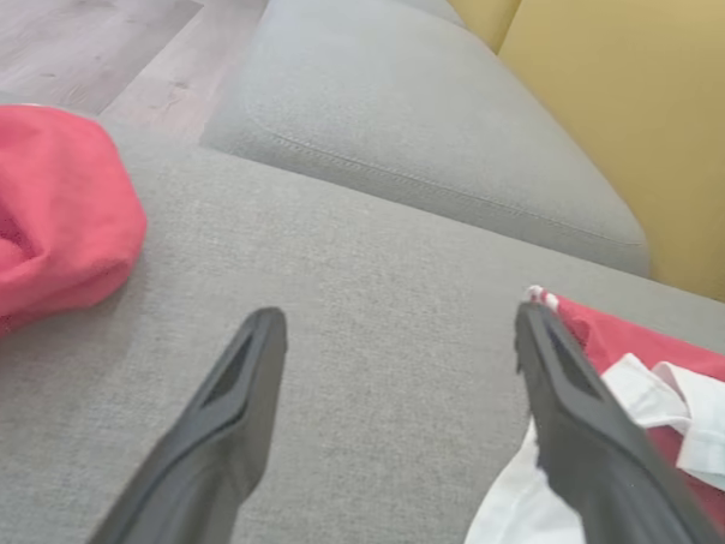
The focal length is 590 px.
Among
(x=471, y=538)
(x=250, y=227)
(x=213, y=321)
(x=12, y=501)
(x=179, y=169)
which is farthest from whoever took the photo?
(x=179, y=169)

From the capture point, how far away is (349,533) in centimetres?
21.0

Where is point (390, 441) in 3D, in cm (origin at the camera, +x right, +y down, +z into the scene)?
(1.2, 7.2, 24.7)

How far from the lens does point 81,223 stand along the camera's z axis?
240mm

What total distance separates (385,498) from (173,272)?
0.15 metres

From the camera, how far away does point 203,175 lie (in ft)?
1.32

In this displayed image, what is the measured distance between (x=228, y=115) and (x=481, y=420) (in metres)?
0.48

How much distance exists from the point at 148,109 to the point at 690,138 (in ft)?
3.59

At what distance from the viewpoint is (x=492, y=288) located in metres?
0.38

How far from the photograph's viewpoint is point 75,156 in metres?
0.28

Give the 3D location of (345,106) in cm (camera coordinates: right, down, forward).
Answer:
(-1.9, -18.7, 66.3)

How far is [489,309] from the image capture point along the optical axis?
1.161 ft

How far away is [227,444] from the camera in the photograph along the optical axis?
79 mm

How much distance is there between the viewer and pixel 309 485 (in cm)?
22.0

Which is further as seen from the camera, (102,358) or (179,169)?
(179,169)

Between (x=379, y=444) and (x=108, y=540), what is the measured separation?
0.19m

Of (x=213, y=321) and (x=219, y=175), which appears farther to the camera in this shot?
(x=219, y=175)

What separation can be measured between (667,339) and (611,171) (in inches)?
25.15

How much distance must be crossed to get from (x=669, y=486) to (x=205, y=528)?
5.4 cm

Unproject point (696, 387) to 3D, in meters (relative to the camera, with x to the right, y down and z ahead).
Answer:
(0.146, 0.051, 0.247)

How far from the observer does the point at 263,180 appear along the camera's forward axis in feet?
1.40

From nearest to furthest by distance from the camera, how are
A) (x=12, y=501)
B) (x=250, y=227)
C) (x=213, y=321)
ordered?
(x=12, y=501)
(x=213, y=321)
(x=250, y=227)

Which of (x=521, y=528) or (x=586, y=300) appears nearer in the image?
(x=521, y=528)
